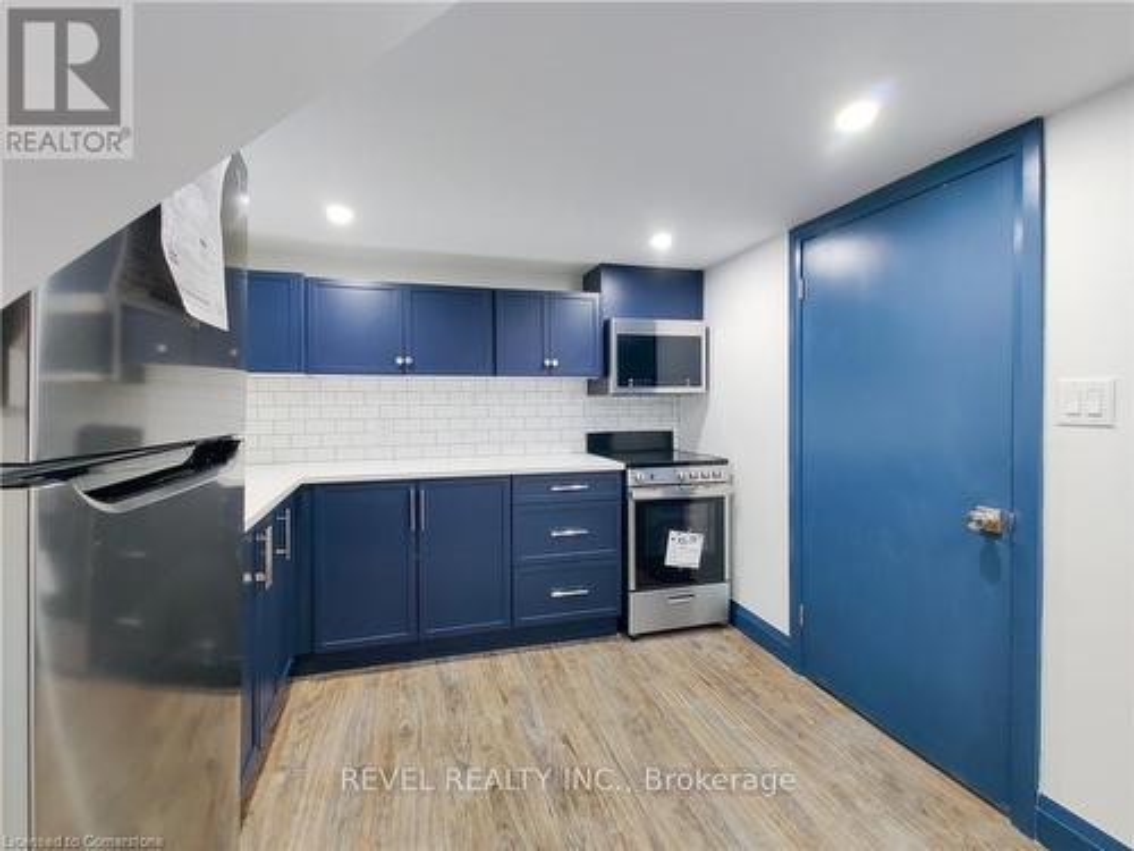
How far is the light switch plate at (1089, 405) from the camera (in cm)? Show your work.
Endpoints: (1055, 402), (1115, 402)
Actual size ~ 16.8 cm
Apparent size = 1115 - 1055 = 60 px
Focal length ~ 520 px
Distance = focal length * actual size / apparent size = 520 * 16.8 / 60 = 145.6 cm
